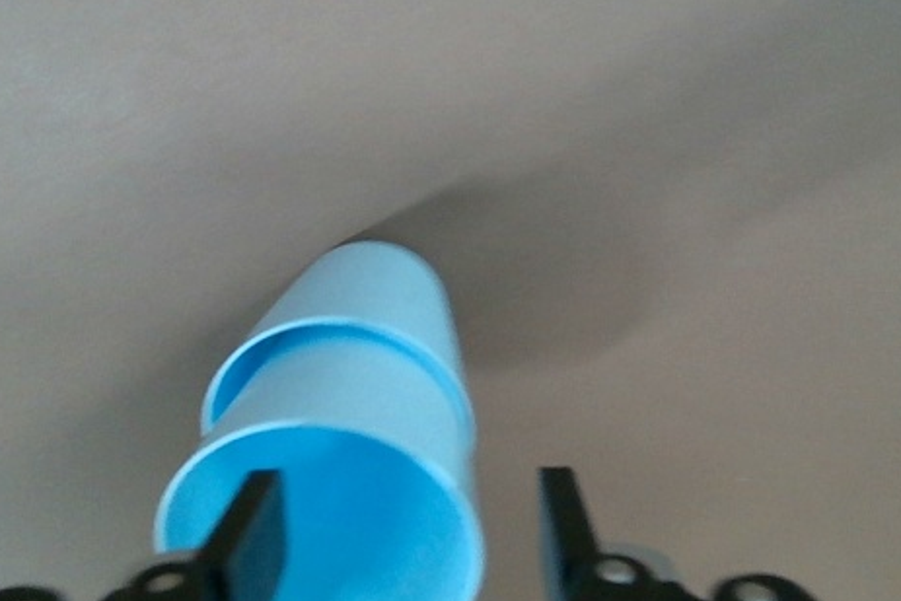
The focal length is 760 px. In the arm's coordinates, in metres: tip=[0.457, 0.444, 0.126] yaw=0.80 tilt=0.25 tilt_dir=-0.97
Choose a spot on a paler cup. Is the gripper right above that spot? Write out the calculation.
Paler cup: at (378, 284)
Where the gripper would land: (439, 310)
Error right in the image ≈ -0.017 m
Error up in the image ≈ 0.017 m
Image right, in the arm's axes = (cos(yaw), sin(yaw)) = (cos(0.80), sin(0.80)) = (0.697, 0.717)
Image up, in the arm's axes = (-sin(yaw), cos(yaw)) = (-0.717, 0.697)
Move = error right × image right + error up × image up = -0.017 × (0.697, 0.717) + 0.017 × (-0.717, 0.697) = (-0.024, 0.000) m
Target = tip + move = (0.457, 0.444) + (-0.024, 0.000) = (0.433, 0.444) m
Length of the move = √((-0.024)² + 0.000²) = 0.024 m
Lined up (within 0.02 m)? 0.024 ≥ 0.02, so no
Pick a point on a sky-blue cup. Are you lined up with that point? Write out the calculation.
Sky-blue cup: at (360, 582)
Where the gripper would land: (439, 310)
Error right in the image ≈ -0.014 m
Error up in the image ≈ -0.029 m
Image right, in the arm's axes = (cos(yaw), sin(yaw)) = (cos(0.80), sin(0.80)) = (0.697, 0.717)
Image up, in the arm's axes = (-sin(yaw), cos(yaw)) = (-0.717, 0.697)
Move = error right × image right + error up × image up = -0.014 × (0.697, 0.717) + (-0.029) × (-0.717, 0.697) = (0.011, -0.030) m
Target = tip + move = (0.457, 0.444) + (0.011, -0.030) = (0.468, 0.414) m
Length of the move = √(0.011² + (-0.030)²) = 0.032 m
Lined up (within 0.02 m)? 0.032 ≥ 0.02, so no
